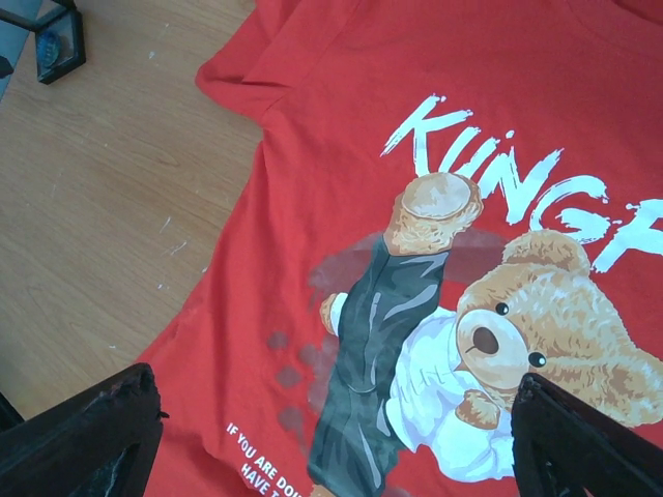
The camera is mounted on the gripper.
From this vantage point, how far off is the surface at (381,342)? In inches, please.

11.8 in.

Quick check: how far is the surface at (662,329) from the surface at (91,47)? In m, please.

0.597 m.

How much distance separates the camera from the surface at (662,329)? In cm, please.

23.8 cm.

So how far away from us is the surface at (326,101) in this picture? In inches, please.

13.0 in.

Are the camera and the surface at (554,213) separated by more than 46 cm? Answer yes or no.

No.

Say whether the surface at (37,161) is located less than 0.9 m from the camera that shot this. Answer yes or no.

Yes.

